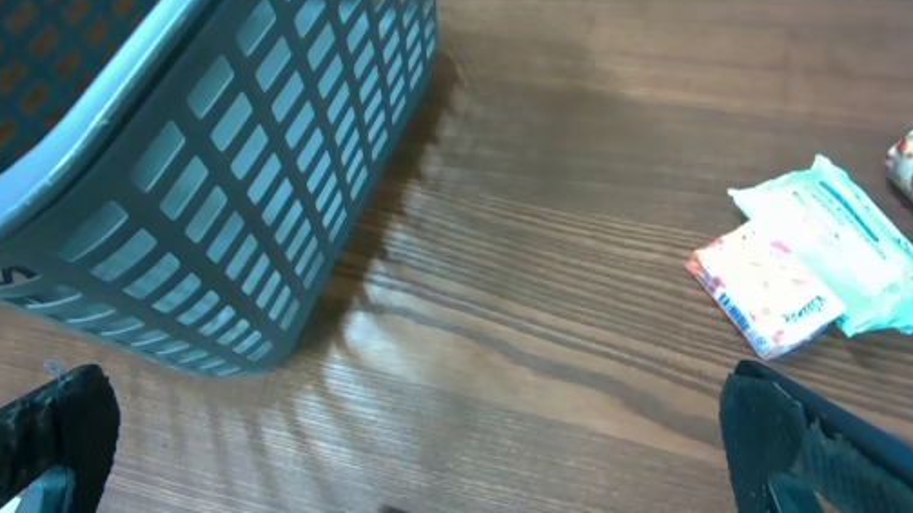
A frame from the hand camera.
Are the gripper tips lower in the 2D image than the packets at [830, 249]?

yes

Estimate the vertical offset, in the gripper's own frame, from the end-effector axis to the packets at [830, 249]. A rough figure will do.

down by 121 millimeters

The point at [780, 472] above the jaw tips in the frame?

no

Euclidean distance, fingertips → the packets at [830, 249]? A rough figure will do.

~368 millimeters

